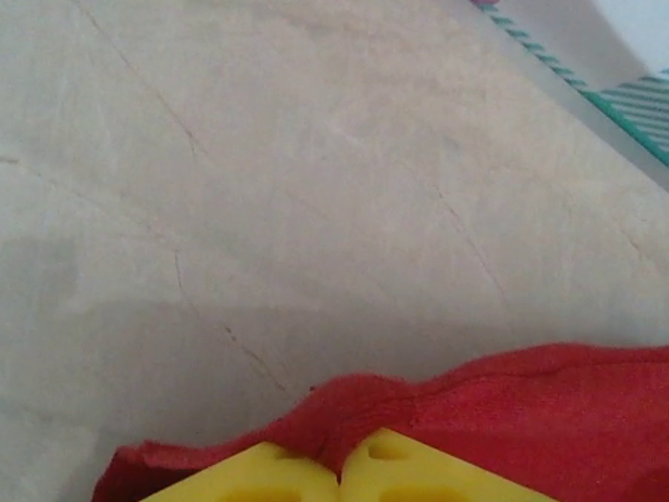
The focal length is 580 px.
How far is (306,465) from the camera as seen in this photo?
0.077 m

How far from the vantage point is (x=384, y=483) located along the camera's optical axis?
72 millimetres

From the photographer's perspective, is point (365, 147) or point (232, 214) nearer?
point (232, 214)

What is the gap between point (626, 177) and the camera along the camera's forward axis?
0.334m

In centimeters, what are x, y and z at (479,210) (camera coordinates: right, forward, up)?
(7.1, 28.2, 2.0)

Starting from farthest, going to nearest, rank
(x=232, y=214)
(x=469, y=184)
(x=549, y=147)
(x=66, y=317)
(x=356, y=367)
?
(x=549, y=147) → (x=469, y=184) → (x=356, y=367) → (x=232, y=214) → (x=66, y=317)

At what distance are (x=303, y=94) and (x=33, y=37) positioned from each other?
0.101m

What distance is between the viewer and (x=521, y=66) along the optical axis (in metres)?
0.310

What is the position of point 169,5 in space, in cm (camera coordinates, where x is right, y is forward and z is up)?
(-6.2, 21.6, 9.3)

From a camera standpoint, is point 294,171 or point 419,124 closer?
point 294,171

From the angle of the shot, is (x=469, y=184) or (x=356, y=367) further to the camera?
(x=469, y=184)

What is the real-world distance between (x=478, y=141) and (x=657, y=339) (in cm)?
17.1

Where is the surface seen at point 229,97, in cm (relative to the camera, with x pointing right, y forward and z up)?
(-4.1, 22.6, 6.0)

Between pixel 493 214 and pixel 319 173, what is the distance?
0.315 feet

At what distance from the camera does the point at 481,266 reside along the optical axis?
0.924 ft

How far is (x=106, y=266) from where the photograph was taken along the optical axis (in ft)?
0.667

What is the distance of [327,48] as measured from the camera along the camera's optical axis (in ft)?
0.810

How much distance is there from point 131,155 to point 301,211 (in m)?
0.069

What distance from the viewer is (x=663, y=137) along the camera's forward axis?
0.355m

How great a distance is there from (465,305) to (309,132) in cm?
11.0

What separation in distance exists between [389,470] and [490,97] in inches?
9.76

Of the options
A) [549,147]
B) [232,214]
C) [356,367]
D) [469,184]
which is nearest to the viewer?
[232,214]

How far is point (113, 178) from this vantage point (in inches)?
8.08
